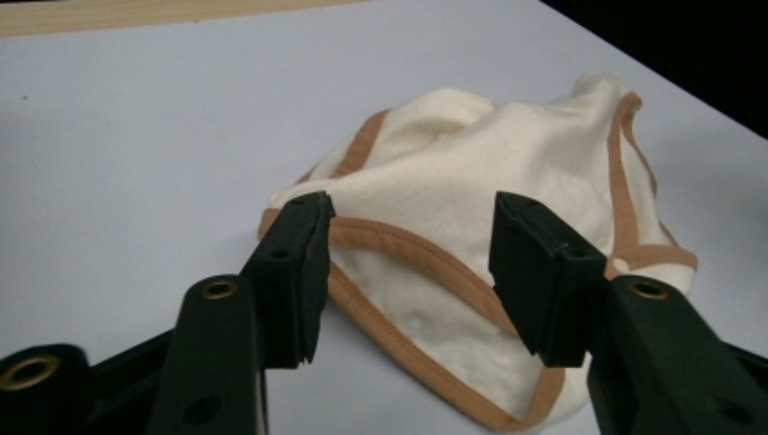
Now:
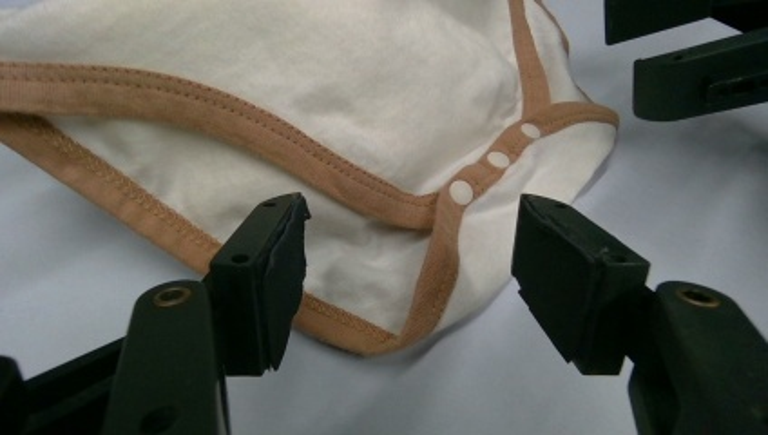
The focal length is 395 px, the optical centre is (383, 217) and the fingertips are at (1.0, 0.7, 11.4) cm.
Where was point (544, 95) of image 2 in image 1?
[633, 233]
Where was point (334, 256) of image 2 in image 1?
[473, 351]
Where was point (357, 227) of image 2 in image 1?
[492, 333]
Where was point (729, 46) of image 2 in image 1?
out of view
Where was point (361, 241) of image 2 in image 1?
[491, 342]
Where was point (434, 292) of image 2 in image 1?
[548, 393]
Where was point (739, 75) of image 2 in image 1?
out of view
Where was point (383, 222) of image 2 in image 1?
[508, 330]
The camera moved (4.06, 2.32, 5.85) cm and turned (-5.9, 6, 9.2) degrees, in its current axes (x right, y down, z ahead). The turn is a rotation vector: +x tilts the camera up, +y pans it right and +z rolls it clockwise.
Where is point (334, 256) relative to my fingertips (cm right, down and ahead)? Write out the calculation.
Match in image 1: (473, 351)
Lens distortion: small
With the camera's turn undone = (473, 351) rotated by (5.9, -6, -9.2) degrees = (445, 293)
Shift in x = 445 - 334 = 111 px
Pixels from centre = 445 - 383 = 62 px
Depth = (focal length * move right - pixels from centre * move ahead) / shift = (395 * 4.06 - 62 * 5.85) / 111 = (1603.7 - 362.7) / 111 = 1241 / 111 = 11.2 cm
Right of the camera = (x - centre x) * depth / focal length = (334 - 383) * 11.2 / 395 = -1.4 cm
Down from the camera = (y - centre y) * depth / focal length = (256 - 217) * 11.2 / 395 = 1.1 cm
From the fingertips = (right, down, depth) - fingertips = (-1.4, 1.1, 11.2) - (1.0, 0.7, 11.4) = (-2.4, 0.4, -0.2) cm
Would closing now pinch that exact spot? maybe
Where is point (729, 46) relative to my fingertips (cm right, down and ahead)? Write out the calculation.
Match in image 1: out of view, so can't triangulate
Estimated depth ~ 14.2 cm
Right of the camera ~ 12.6 cm
Down from the camera ~ -6.2 cm
From the fingertips = (right, down, depth) - fingertips = (12.6, -6.2, 14.2) - (1.0, 0.7, 11.4) = (11.6, -6.9, 2.8) cm
Would closing now pinch that exact spot? no
